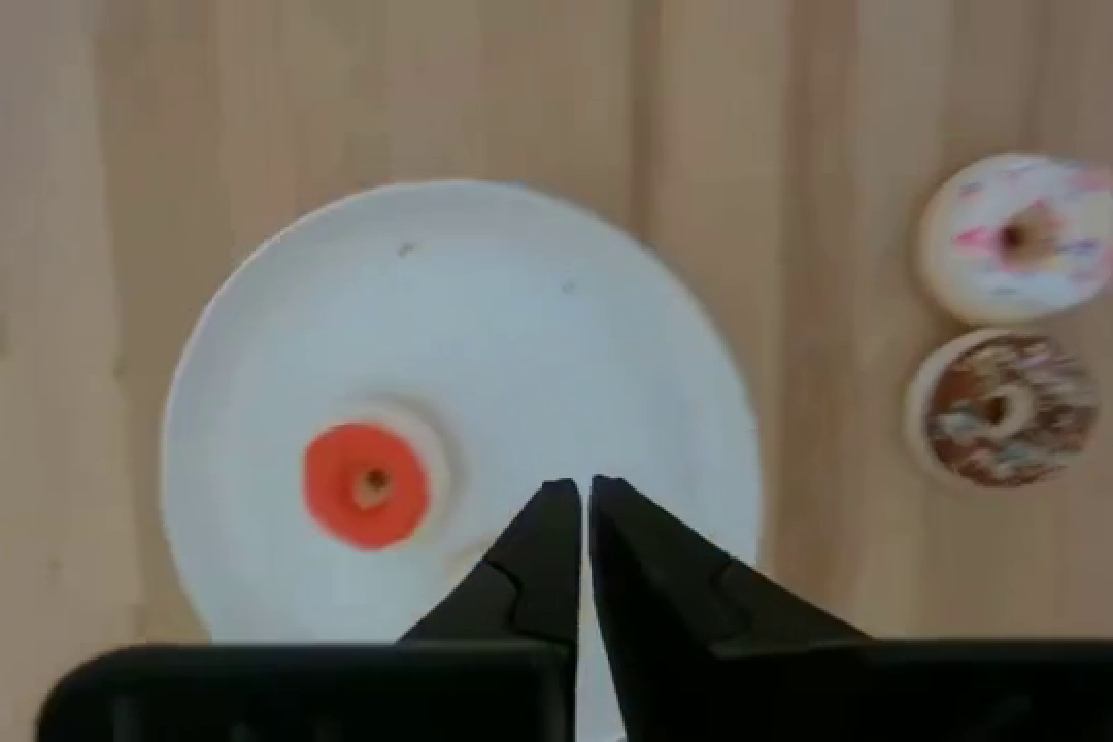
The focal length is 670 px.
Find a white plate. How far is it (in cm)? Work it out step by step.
Location: (470, 310)
Endpoints: (161, 463), (721, 340)
Apparent span = √((721 − 161)² + (463 − 340)²) = 573 px
True span ≈ 19.0 cm
Depth = focal length × true span ÷ apparent span = 670 × 19.0 ÷ 573 = 22.2 cm
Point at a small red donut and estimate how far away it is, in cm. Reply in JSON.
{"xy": [367, 479], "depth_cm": 21.9}
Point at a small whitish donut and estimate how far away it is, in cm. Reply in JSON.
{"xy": [1025, 231], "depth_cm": 19.3}
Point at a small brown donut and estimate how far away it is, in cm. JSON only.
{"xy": [998, 405], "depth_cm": 19.3}
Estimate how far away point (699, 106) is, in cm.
20.9
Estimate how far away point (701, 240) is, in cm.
21.3
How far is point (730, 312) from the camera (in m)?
0.215
